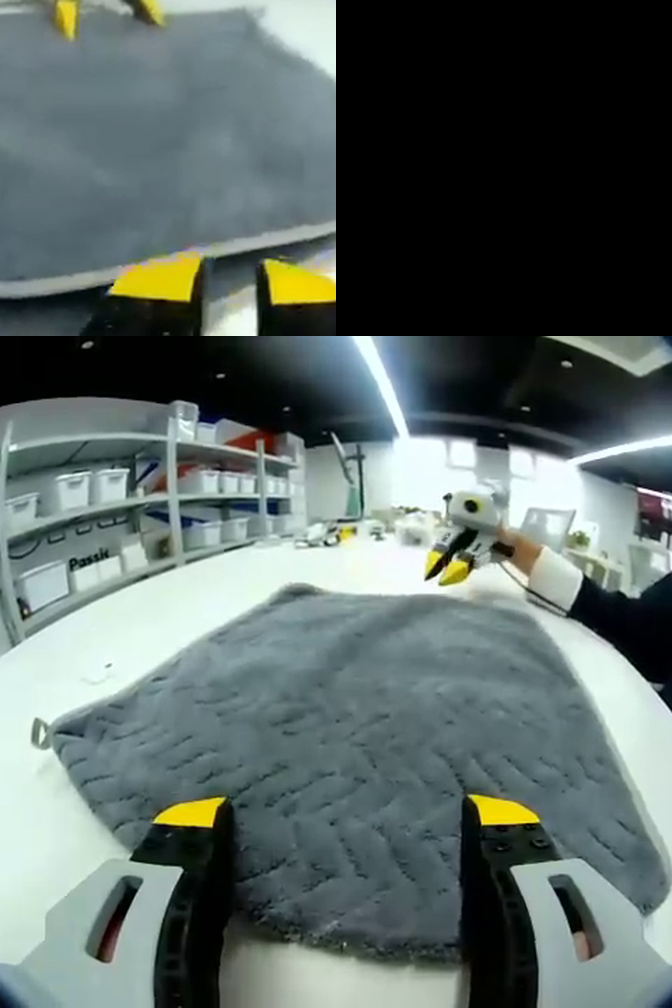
Input: camera to the grey folded towel located at x=161, y=130 distance pls
Output: Approximately 24.3 centimeters
Input: What is the depth value of point x=14, y=88?
Output: Approximately 26.1 centimeters
Input: Is it more than 50 centimeters from the camera to point x=266, y=81? Write 1 for yes and 0 for no.
Output: 0
